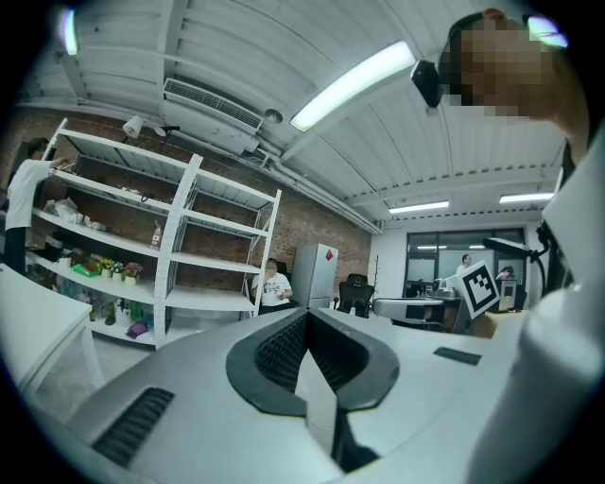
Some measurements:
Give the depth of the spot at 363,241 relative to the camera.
415.1cm.
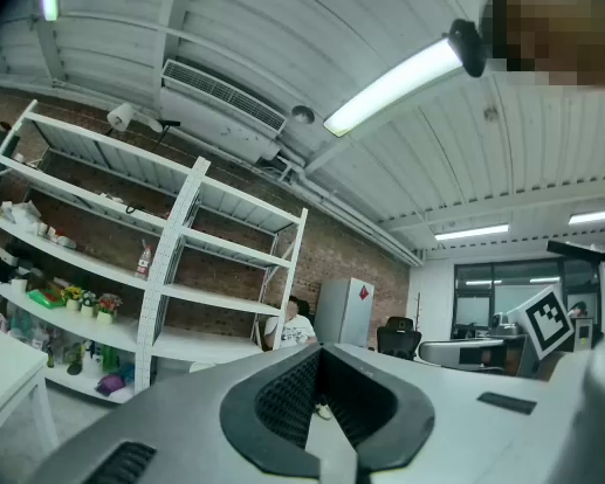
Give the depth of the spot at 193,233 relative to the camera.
115.6cm.
